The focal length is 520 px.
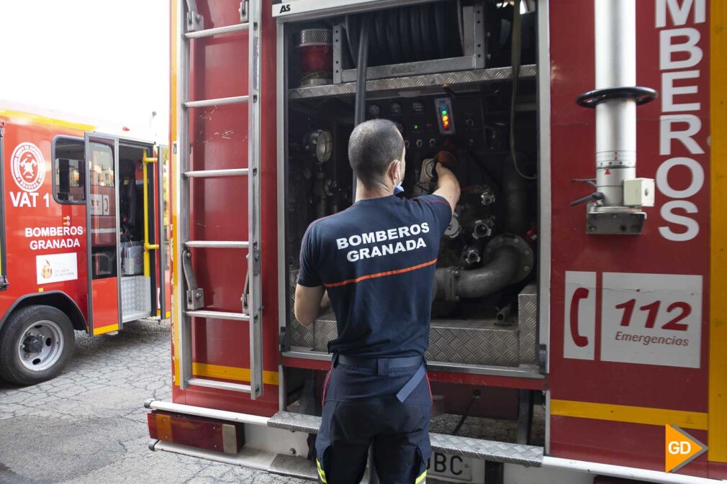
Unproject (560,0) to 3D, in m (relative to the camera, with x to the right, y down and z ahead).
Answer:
(0.84, -1.03, 2.23)

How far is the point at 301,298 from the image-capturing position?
2.14 meters

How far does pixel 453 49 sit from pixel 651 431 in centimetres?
212

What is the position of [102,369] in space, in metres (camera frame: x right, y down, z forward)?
(-3.25, 1.59, 6.52)

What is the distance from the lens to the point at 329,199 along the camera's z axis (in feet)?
12.0

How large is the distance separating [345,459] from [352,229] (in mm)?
916

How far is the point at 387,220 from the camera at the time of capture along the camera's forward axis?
200 cm

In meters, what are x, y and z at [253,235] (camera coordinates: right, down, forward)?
(-0.56, -0.03, 2.68)

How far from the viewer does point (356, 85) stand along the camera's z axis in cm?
270

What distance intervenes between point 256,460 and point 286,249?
1117mm

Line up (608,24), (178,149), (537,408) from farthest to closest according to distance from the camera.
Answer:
(537,408), (178,149), (608,24)

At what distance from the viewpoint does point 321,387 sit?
3021 mm

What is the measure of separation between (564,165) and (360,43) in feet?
4.02

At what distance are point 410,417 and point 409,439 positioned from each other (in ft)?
0.28

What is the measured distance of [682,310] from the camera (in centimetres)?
202

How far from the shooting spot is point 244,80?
2.81 m

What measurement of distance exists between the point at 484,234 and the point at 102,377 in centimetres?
517

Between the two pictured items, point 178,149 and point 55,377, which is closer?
point 178,149

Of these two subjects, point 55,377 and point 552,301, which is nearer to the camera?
point 552,301

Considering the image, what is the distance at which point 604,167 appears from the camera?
2.01 metres

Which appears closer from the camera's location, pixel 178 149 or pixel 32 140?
pixel 178 149

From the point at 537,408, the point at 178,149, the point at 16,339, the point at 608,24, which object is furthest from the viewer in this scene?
the point at 16,339

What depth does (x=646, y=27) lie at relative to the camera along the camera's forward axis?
207 centimetres
